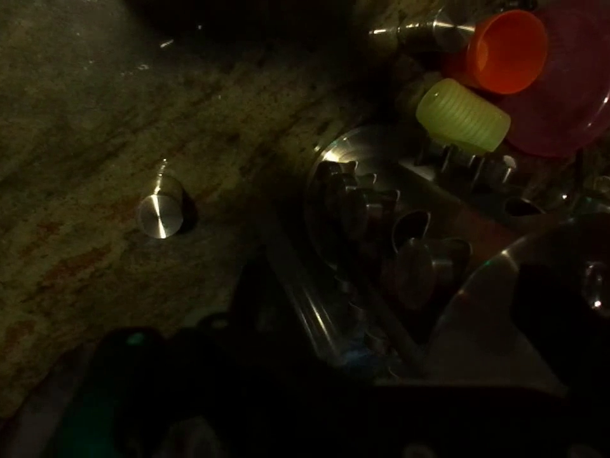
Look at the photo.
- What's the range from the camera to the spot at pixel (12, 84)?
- 465 millimeters
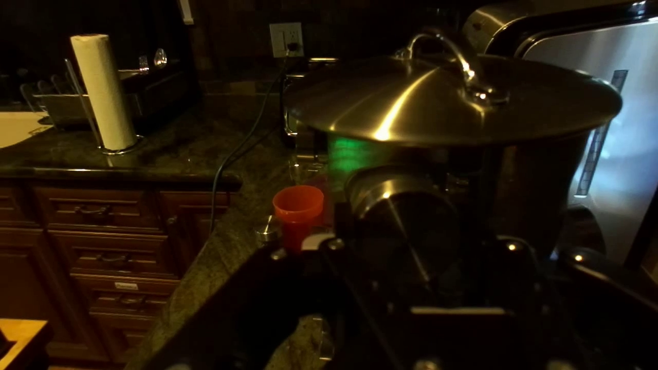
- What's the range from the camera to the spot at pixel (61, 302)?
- 1233 millimeters
